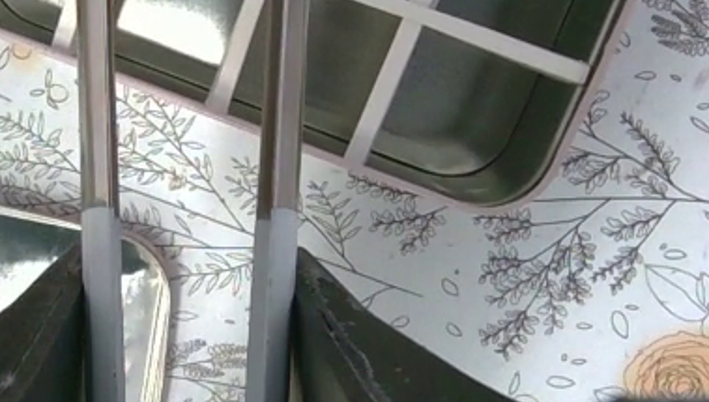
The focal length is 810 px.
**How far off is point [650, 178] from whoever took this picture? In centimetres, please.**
It's roughly 28.1 cm from the lens.

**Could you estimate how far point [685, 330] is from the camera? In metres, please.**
Point [685, 330] sits about 0.293 m away.

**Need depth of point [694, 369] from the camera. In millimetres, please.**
Depth: 296 mm.

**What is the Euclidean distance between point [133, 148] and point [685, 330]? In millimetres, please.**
About 193 mm, straight-line.

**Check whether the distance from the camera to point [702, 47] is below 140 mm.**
No

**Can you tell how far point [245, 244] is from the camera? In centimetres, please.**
Roughly 28.0 cm from the viewpoint.

